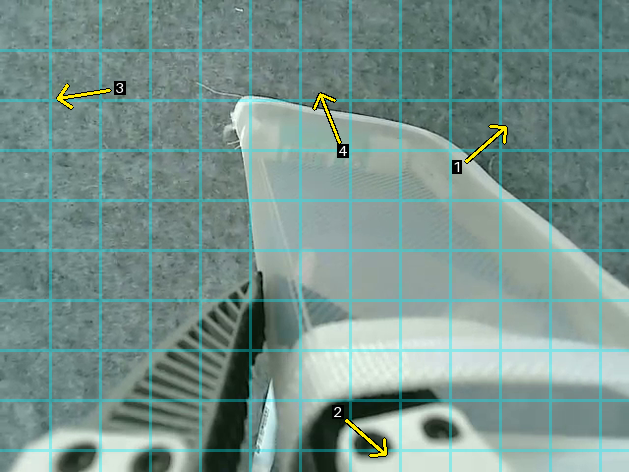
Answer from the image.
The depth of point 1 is 30.4 centimetres.
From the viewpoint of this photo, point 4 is 28.1 centimetres away.
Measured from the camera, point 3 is 25.6 centimetres away.
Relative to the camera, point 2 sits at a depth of 7.3 centimetres.
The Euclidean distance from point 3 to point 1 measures 28.2 centimetres.
